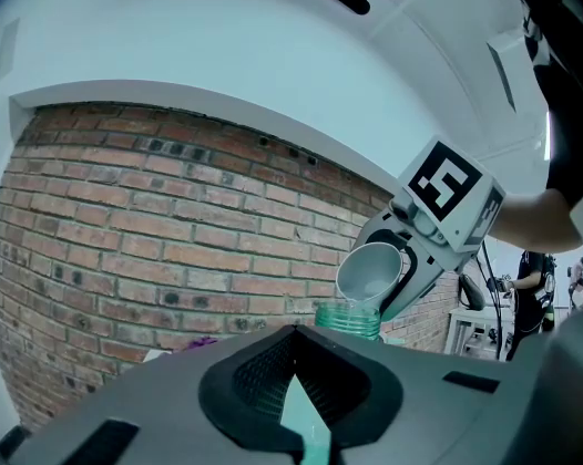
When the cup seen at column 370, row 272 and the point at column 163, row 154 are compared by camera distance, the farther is the point at column 163, row 154.
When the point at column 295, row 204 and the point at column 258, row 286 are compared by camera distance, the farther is the point at column 295, row 204.
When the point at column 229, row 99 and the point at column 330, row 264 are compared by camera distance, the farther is the point at column 330, row 264.
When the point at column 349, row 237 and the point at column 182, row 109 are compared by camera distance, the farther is the point at column 349, row 237.
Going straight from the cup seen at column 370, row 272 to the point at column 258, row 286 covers 0.342m.
